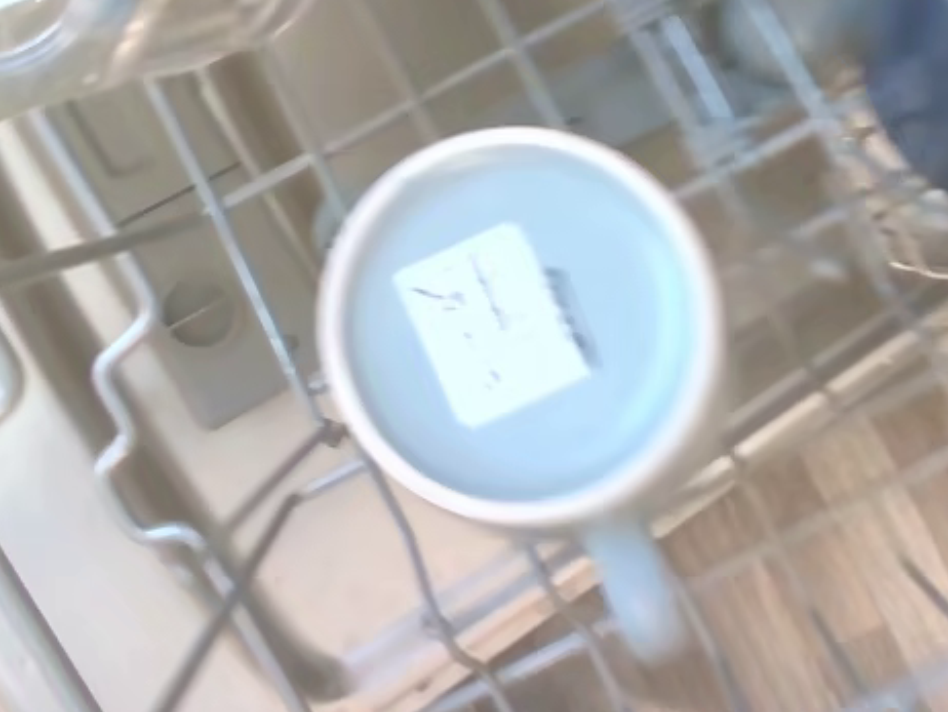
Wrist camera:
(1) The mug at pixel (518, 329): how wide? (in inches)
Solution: 3.3 inches
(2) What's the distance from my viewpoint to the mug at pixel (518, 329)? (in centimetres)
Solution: 24.1 centimetres
